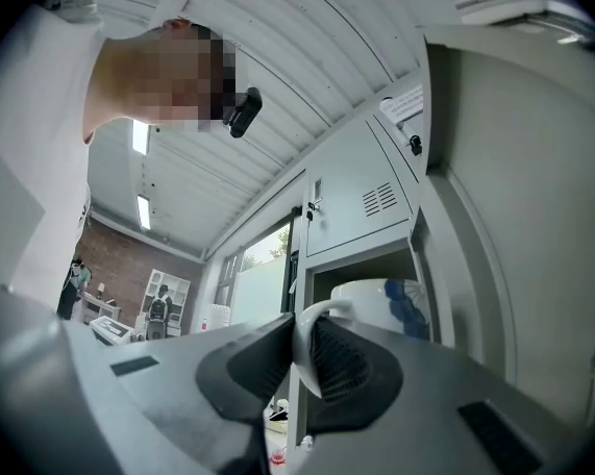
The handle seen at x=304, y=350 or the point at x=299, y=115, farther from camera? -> The point at x=299, y=115.
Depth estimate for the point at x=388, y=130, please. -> 13.0 inches.
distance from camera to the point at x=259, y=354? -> 2.7 inches.
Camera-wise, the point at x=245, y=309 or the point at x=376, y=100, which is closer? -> The point at x=376, y=100.
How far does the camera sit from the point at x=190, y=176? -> 79.7 inches.
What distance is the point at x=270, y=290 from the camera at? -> 73.6 inches.
